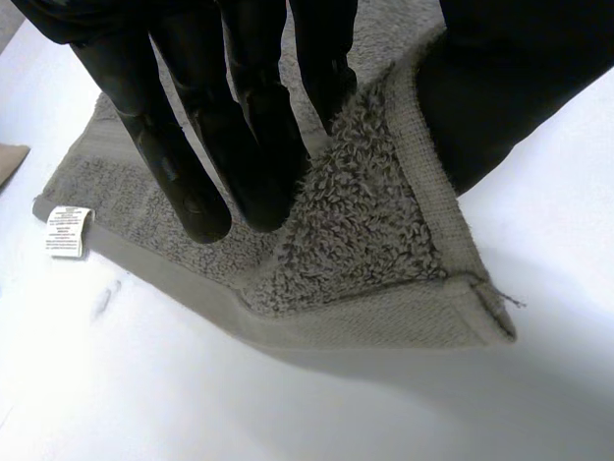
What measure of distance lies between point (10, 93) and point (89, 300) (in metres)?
0.41

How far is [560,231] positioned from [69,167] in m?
0.38

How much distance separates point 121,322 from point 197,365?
70 millimetres

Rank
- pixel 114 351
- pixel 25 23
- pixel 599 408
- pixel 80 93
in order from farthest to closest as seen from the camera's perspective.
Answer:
pixel 25 23 > pixel 80 93 > pixel 114 351 > pixel 599 408

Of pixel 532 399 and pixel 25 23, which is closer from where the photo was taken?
pixel 532 399

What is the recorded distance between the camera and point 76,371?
0.24 metres

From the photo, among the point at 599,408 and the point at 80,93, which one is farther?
the point at 80,93

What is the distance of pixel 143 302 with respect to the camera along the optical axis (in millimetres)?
247

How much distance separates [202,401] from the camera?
0.20 m

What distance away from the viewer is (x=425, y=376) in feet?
0.56

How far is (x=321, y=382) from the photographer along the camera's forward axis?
18.6 centimetres

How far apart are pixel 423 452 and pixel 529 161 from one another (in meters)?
0.15

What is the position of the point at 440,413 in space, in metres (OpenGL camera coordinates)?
(0.058, -0.079, -0.164)

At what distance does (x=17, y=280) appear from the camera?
32.0 centimetres

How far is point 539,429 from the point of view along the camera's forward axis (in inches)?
5.91

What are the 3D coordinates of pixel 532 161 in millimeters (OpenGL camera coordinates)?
(115, 35, -194)

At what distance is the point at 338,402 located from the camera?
0.588ft

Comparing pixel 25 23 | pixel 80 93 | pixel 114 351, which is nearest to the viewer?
pixel 114 351

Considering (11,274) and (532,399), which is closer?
(532,399)

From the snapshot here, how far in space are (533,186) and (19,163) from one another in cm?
45.7

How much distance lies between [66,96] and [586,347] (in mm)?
492

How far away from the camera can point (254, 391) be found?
0.20m

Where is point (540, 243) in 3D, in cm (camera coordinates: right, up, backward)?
(10.9, -0.6, -17.8)
